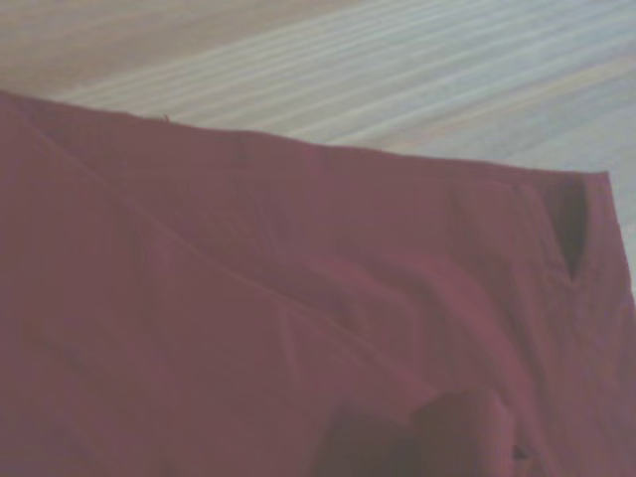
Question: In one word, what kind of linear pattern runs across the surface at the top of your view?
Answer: Grain

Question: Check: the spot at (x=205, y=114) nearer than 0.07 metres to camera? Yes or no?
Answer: no

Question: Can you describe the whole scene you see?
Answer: A dark reddish garment, possibly a pair of shorts or trousers, fills most of the view, with seams and soft wrinkles across it. It is spread out on a pale wooden surface that shows along the top. A dark reddish shape, possibly part of a gripper, and a shadow appear near the bottom edge.

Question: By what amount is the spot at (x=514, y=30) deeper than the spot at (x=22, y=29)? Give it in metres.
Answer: ~0.038 metres

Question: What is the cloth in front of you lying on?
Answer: The cloth is lying on a wooden surface.

